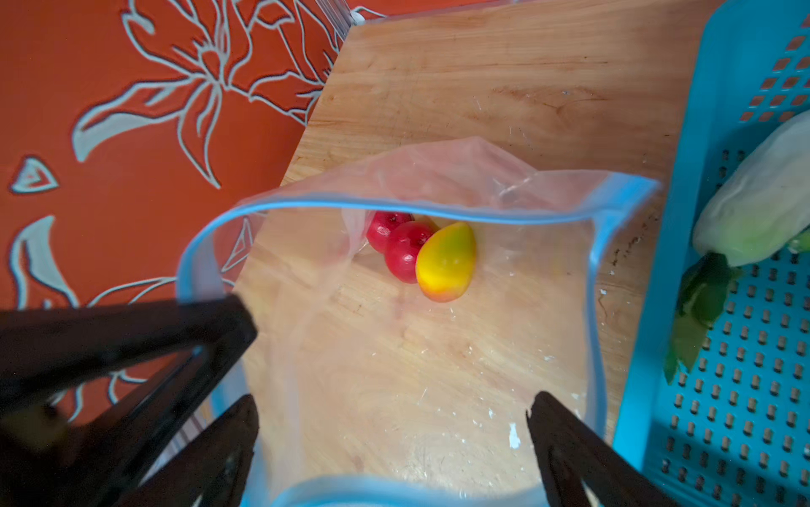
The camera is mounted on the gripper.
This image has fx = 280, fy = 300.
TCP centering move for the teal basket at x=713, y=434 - right by 232 millimetres, down by 120 millimetres
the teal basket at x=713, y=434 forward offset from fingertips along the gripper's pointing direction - 62 millimetres
